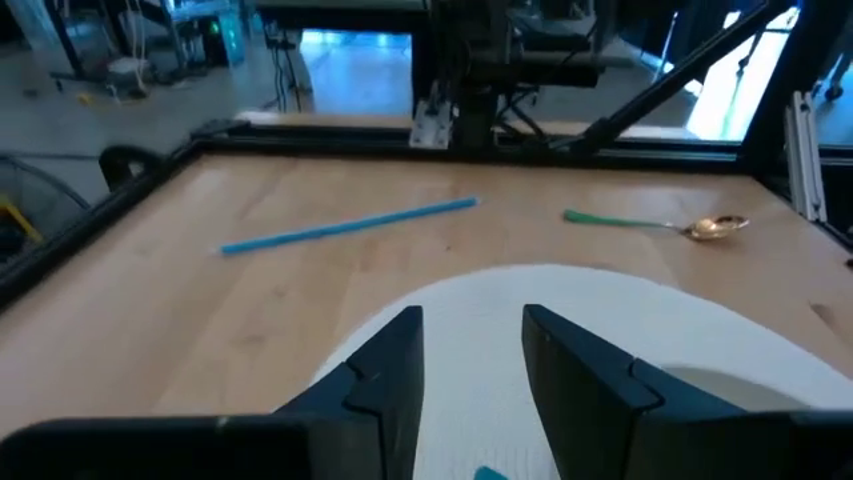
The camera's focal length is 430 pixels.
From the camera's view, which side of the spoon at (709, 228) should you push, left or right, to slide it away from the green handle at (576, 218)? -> left
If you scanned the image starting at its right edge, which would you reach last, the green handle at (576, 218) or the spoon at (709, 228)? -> the green handle
